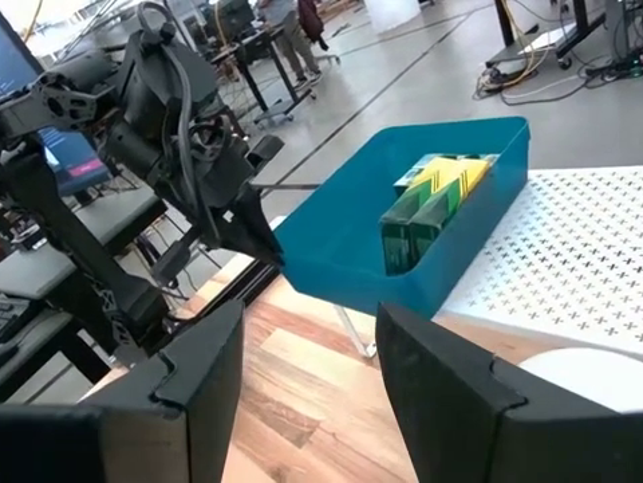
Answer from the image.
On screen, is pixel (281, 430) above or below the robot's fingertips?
below

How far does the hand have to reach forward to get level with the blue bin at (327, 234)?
15.7 in

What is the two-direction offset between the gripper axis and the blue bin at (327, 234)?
right: 2.3 in / down: 4.6 in

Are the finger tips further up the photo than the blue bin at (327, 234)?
no

